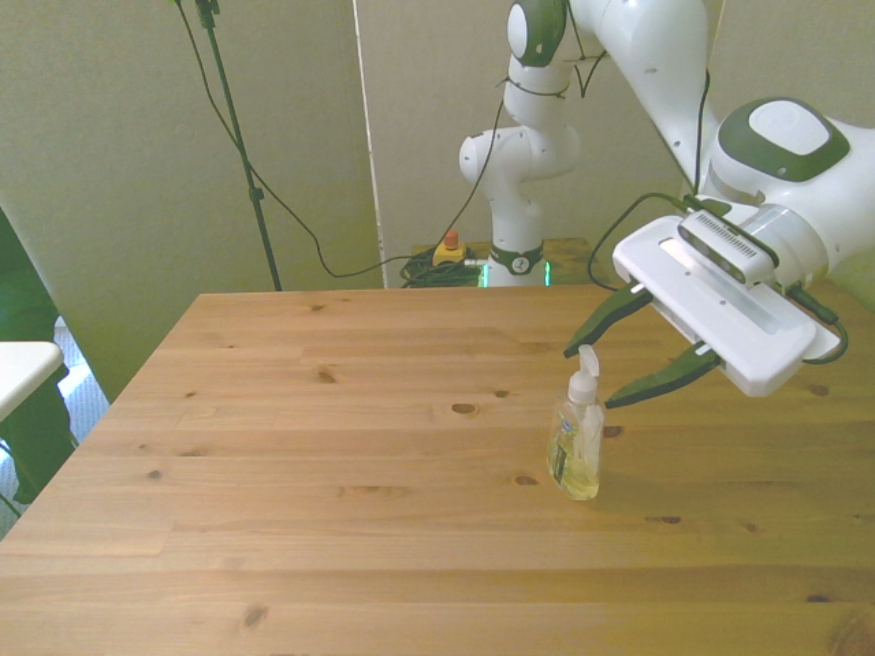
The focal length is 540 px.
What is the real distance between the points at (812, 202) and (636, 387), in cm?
21.9
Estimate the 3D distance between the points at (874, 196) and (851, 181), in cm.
2.1
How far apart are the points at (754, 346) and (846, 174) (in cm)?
17.4
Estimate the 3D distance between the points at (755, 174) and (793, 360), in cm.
18.2
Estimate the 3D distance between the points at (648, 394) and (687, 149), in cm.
34.2
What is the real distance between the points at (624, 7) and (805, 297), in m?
0.396
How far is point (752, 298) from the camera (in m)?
0.465
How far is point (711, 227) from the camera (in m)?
0.501
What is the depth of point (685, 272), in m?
0.503
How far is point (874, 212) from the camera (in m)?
0.450
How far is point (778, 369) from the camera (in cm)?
42.3
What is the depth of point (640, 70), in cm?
63.7
